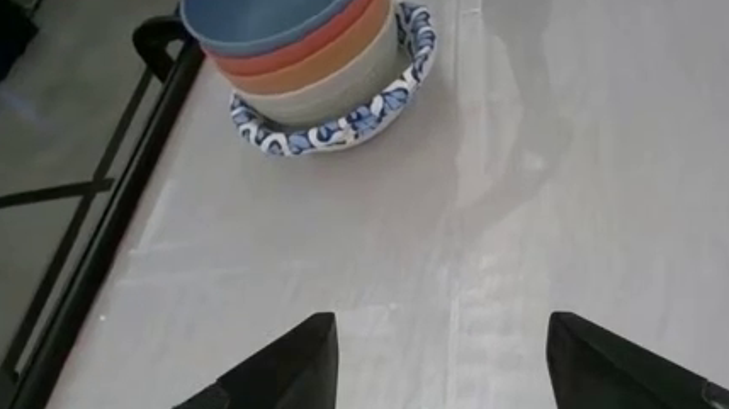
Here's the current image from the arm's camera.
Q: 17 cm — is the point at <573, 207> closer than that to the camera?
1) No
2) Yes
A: 1
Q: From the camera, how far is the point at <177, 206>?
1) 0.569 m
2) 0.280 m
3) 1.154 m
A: 1
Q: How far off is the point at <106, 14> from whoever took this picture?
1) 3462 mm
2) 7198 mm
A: 1
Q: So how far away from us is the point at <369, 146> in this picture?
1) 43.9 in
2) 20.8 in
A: 2
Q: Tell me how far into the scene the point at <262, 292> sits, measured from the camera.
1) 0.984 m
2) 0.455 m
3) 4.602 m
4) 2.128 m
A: 2
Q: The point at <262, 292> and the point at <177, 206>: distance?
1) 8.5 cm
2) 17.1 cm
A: 2
